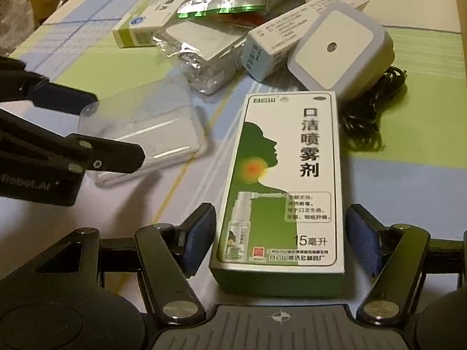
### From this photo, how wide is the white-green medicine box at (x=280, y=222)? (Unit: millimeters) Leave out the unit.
48

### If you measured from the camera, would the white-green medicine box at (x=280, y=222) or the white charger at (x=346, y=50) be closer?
white-green medicine box

